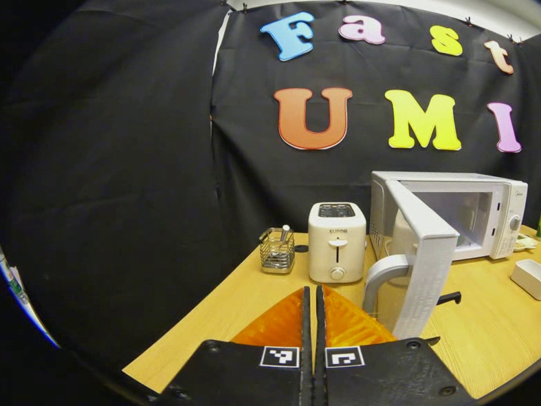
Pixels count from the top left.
the spot at (x=191, y=290) distance to camera (centimetres): 75
which farther the spot at (x=311, y=64) or the spot at (x=157, y=124): spot at (x=311, y=64)
the spot at (x=157, y=124) to the spot at (x=191, y=290) dist (centimetres): 67
the spot at (x=486, y=98) / the spot at (x=321, y=293) distance (centimetres): 117
depth of the spot at (x=486, y=98) (centimetres): 52
